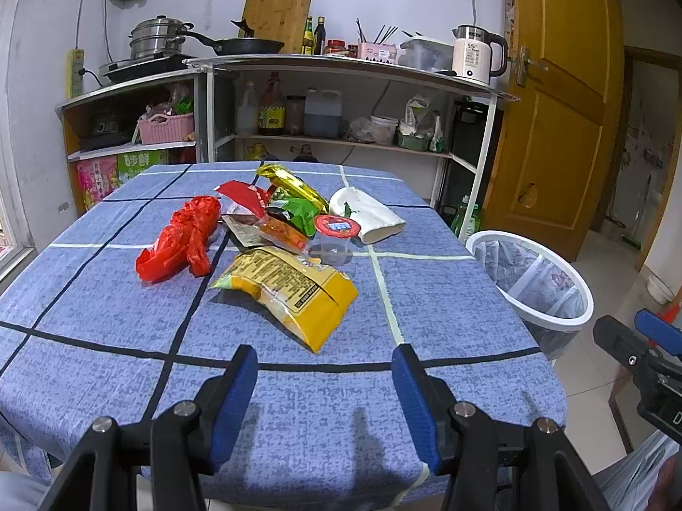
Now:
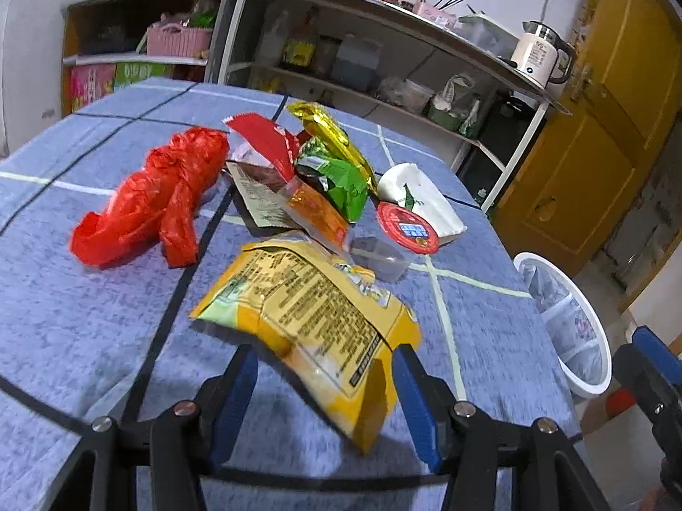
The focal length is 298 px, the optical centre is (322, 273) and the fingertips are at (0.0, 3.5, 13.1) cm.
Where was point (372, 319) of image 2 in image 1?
[310, 276]
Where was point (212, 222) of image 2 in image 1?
[218, 252]
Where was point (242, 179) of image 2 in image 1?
[233, 224]
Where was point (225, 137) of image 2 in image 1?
[217, 200]
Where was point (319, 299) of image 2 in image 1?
[274, 267]
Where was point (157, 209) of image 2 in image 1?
[183, 245]
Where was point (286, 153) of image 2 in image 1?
[258, 202]
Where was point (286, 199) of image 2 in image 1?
[260, 228]
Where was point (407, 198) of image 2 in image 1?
[346, 210]
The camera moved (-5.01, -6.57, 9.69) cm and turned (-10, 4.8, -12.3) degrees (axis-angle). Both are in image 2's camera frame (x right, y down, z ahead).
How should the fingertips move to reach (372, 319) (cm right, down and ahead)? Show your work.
In image 1: (310, 276)
Lens distortion: small
Corrected for the turn = (310, 276) rotated by (10, -4.8, 12.3) degrees = (290, 218)
Disparity in y = 218 − 319 = -101 px
Pixels from centre = 218 − 273 = -55 px
Depth = (focal length × move down − pixels from centre × move ahead) ÷ disparity = (298 × (-6.57) − (-55) × 9.69) ÷ (-101) = (-1957.86 − (-532.95)) ÷ (-101) = -1424.91 ÷ (-101) = 14.1 cm
Right of the camera = (x − centre x) × depth ÷ focal length = (372 − 322) × 14.1 ÷ 298 = 2.4 cm
Down from the camera = (y − centre y) × depth ÷ focal length = (319 − 273) × 14.1 ÷ 298 = 2.2 cm
From the fingertips = (right, down, depth) − fingertips = (2.4, 2.2, 14.1) − (0.0, 3.5, 13.1) = (2.4, -1.3, 1.0) cm
Would closing now pinch that exact spot? maybe
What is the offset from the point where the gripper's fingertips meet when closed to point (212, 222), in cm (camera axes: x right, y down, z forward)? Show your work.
In image 1: (218, 252)
Lens distortion: small
Corrected for the turn = (218, 252) rotated by (10, -4.8, 12.3) degrees = (198, 171)
Disparity in y = 171 − 222 = -51 px
Pixels from centre = 171 − 273 = -102 px
Depth = (focal length × move down − pixels from centre × move ahead) ÷ disparity = (298 × (-6.57) − (-102) × 9.69) ÷ (-51) = (-1957.86 − (-988.38)) ÷ (-51) = -969.48 ÷ (-51) = 19.0 cm
Right of the camera ≈ -7.5 cm
Down from the camera ≈ -3.4 cm
From the fingertips = (right, down, depth) − fingertips = (-7.5, -3.4, 19.0) − (0.0, 3.5, 13.1) = (-7.5, -6.9, 5.9) cm
Would closing now pinch that exact spot? no
